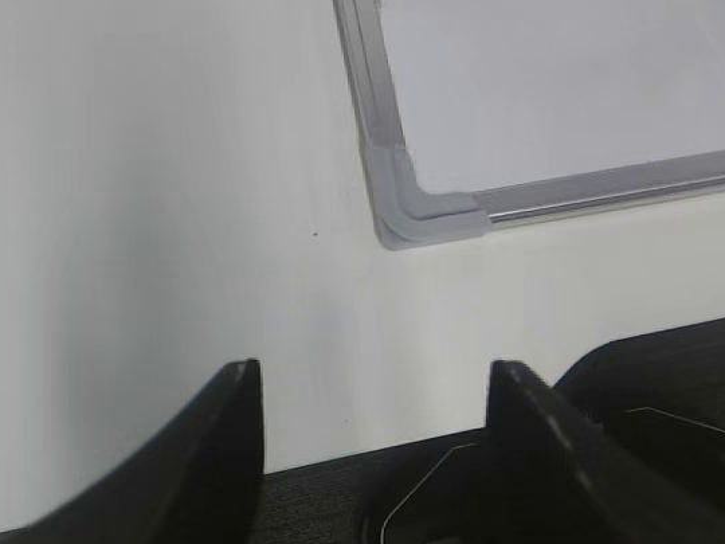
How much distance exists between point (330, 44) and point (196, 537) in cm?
27.7

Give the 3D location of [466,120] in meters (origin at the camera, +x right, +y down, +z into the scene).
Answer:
(0.049, -0.072, 0.311)

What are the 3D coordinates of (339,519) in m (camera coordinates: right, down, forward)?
(-0.031, 0.323, 0.892)

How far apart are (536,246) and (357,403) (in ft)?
0.359

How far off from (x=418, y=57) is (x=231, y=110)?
0.094 meters

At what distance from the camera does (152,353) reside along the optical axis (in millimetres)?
291

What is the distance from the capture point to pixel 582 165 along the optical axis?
0.311 metres

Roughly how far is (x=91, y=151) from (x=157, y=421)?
127 millimetres

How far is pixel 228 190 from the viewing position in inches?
11.98

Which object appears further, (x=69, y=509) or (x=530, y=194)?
(x=530, y=194)

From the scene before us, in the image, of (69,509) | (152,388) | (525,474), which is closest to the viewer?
(69,509)

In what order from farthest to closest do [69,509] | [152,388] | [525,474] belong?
1. [152,388]
2. [525,474]
3. [69,509]

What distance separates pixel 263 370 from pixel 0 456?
11.4cm

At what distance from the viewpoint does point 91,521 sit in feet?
0.237

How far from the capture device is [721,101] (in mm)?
319

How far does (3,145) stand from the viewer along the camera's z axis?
302 millimetres

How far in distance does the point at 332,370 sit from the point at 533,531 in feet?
0.664

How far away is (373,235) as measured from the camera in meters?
0.305

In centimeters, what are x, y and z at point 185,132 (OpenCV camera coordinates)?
(-8.3, -6.6, 30.7)

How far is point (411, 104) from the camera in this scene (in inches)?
12.26

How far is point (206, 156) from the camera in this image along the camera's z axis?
306 mm

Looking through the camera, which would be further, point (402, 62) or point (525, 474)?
point (402, 62)
